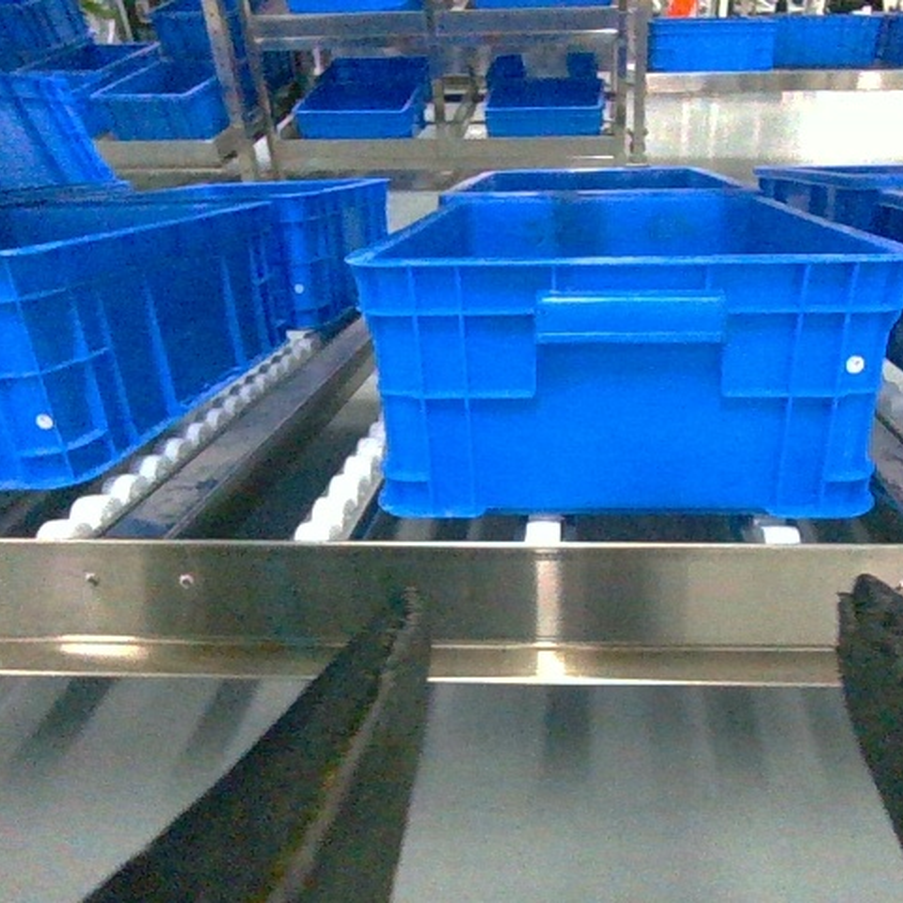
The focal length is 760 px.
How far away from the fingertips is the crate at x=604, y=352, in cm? 33.8cm.
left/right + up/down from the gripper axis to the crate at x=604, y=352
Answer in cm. Right: 1.4cm, then down: 8.8cm.
